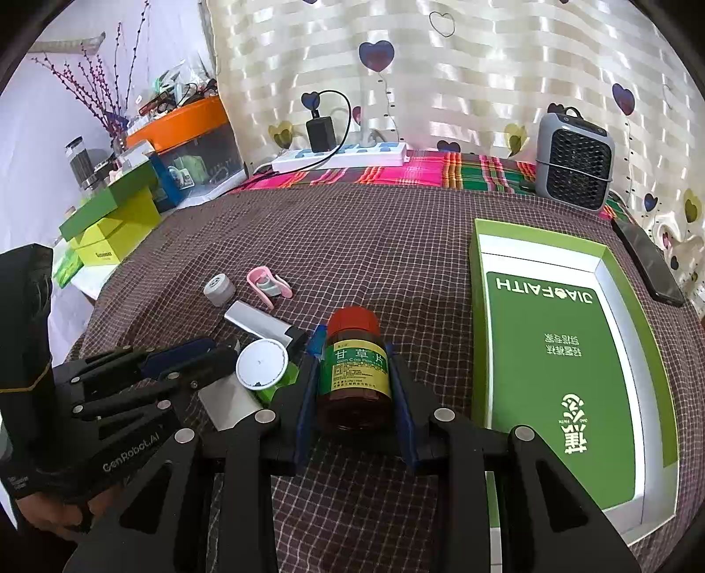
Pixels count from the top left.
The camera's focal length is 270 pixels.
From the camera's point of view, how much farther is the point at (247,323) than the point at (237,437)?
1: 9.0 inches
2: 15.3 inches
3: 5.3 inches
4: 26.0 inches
3
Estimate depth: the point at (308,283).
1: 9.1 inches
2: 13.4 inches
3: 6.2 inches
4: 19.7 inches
1
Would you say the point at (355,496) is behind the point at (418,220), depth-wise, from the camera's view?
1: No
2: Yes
1
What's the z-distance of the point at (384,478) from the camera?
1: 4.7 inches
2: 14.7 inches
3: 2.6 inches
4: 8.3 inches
1
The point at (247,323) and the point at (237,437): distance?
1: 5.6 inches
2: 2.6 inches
1
